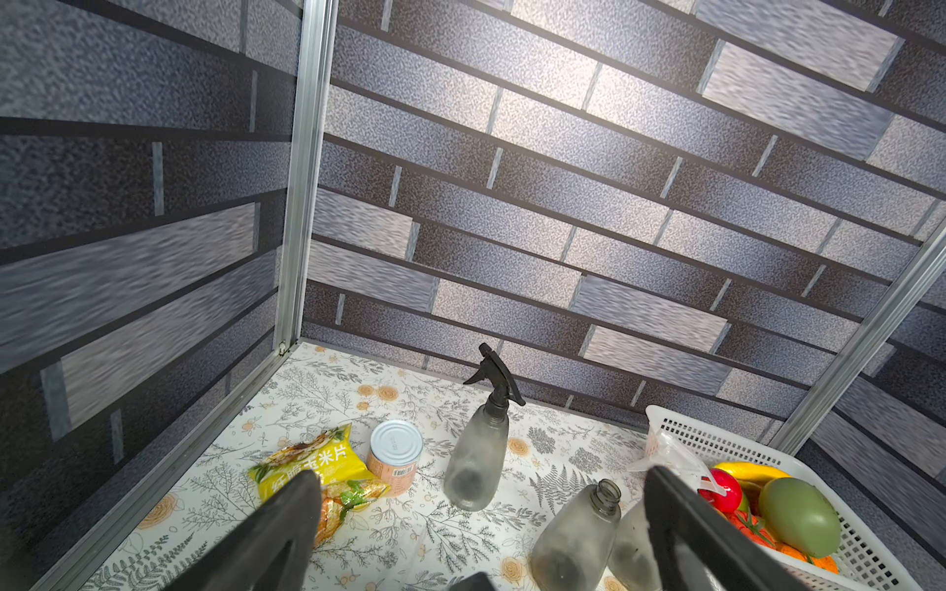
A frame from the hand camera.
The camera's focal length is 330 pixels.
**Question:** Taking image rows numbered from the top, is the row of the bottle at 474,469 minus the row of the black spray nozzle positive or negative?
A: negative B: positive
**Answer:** B

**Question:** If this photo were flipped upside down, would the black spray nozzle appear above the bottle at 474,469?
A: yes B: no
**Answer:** B

